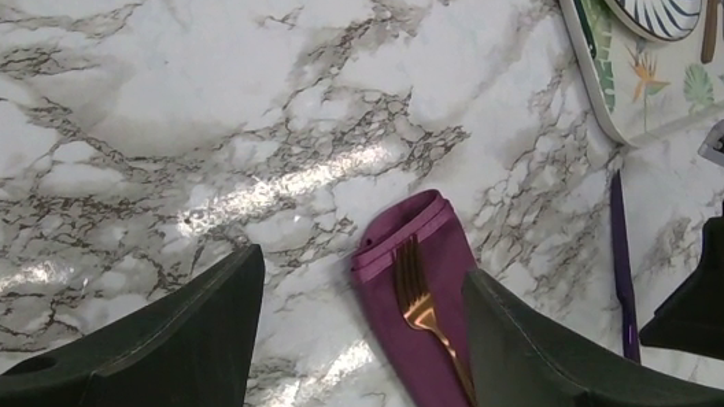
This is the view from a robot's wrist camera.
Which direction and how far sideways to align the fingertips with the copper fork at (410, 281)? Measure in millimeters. right by 24 millimeters
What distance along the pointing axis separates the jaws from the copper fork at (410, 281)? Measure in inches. 3.9 inches
